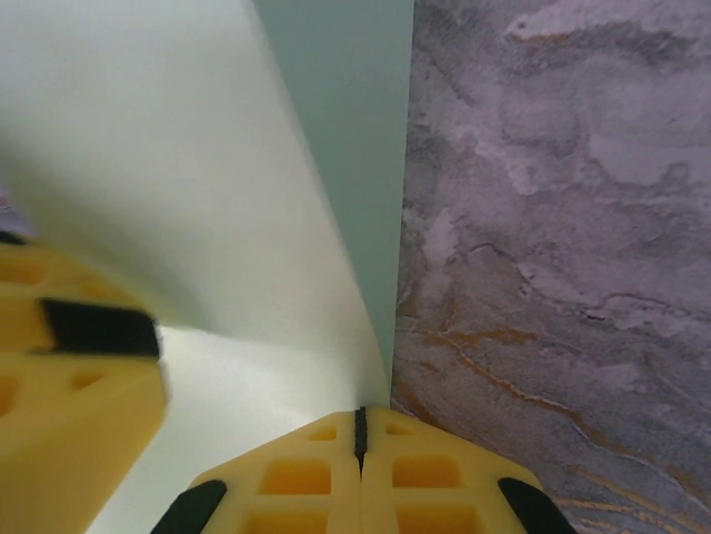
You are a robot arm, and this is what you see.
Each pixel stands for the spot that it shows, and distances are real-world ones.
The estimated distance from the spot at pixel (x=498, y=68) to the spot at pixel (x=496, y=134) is 9 mm.
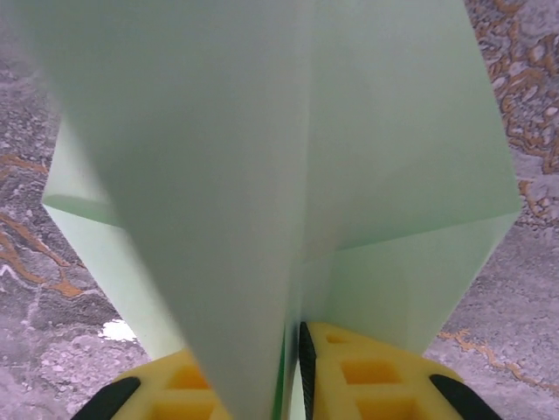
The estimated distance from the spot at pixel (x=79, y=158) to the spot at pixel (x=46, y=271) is 32 mm.
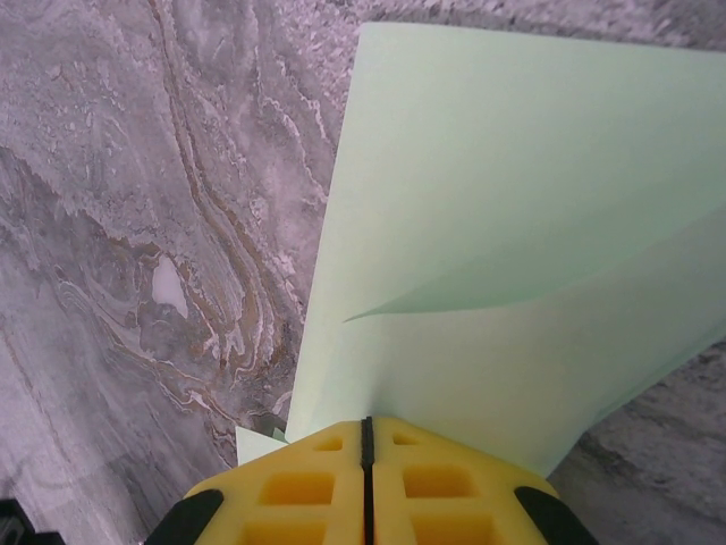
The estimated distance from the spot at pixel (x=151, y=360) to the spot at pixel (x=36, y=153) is 117 mm.
